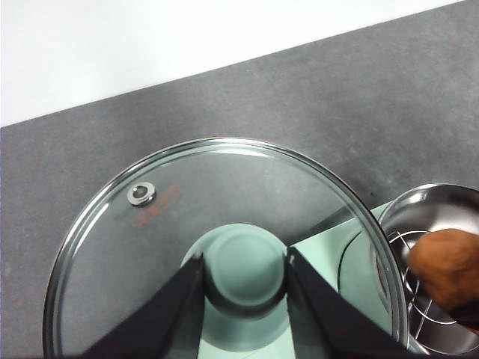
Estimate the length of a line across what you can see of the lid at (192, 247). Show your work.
True span ≈ 15.6 cm
Edges: (61, 247), (388, 247)
Apparent span = 388 - 61 = 327 px
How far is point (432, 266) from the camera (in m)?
0.301
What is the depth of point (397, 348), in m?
0.068
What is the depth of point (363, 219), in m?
0.173
